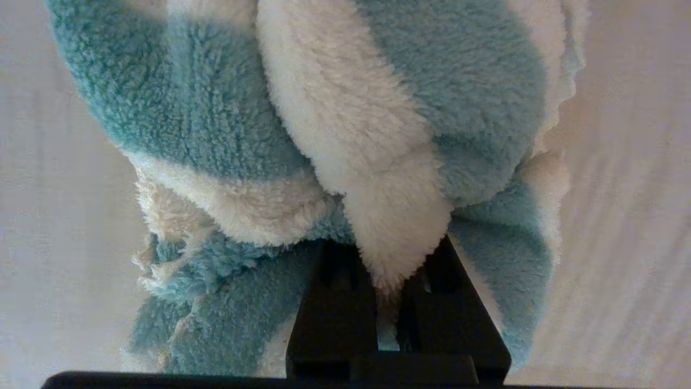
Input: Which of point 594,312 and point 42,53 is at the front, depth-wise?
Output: Point 42,53.
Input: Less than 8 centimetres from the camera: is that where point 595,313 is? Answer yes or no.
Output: No.
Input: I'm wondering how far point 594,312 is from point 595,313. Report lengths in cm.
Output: 0.1 centimetres.
